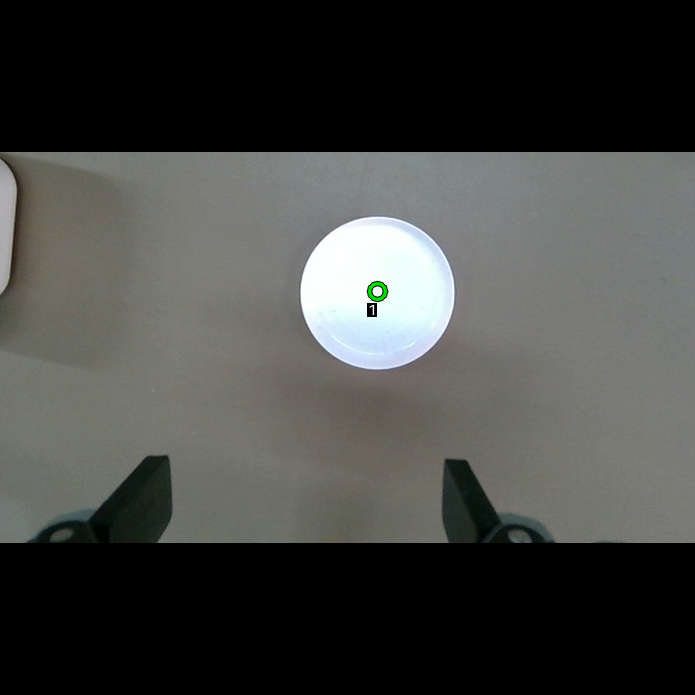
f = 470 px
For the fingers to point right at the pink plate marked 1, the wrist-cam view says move up.
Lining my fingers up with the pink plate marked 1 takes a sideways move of 0.057 m to the right.
